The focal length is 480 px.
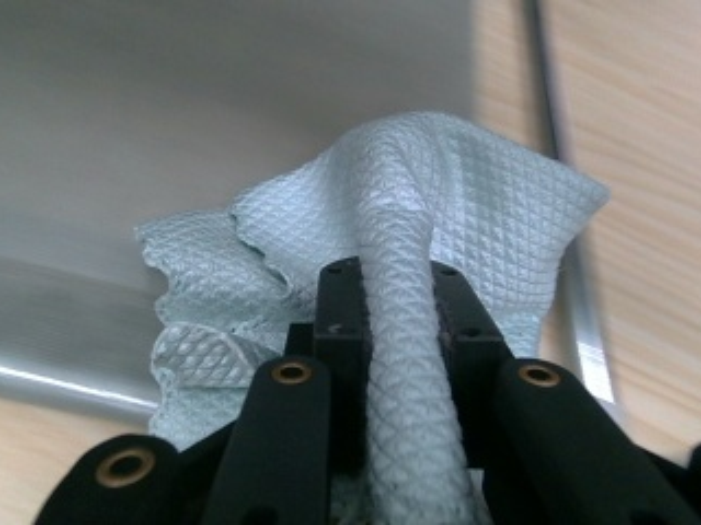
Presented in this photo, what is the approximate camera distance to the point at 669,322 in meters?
0.145

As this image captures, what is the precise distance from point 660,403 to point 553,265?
0.212 feet

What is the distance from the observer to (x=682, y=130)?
0.204 m

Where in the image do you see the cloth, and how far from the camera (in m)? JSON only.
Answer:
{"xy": [445, 208], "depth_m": 0.099}

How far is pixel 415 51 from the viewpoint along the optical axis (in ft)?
0.633

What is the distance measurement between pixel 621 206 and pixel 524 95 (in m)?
0.059

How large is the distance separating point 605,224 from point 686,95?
0.357 feet

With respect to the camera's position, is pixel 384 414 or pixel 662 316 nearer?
pixel 384 414

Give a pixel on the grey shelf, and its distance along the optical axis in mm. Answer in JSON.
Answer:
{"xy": [97, 112], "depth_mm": 142}

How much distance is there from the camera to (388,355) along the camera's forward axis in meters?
0.073

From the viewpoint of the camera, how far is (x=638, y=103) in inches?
8.18

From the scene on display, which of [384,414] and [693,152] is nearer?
[384,414]

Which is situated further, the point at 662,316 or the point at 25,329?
the point at 662,316

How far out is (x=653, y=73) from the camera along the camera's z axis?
22.4 centimetres

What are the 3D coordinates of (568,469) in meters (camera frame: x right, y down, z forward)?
(0.023, 0.022, 0.050)

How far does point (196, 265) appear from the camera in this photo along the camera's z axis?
9.5 cm

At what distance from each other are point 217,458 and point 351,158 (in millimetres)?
62

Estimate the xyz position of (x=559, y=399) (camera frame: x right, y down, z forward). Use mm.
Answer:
(27, 18, 62)

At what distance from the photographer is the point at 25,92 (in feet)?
0.460
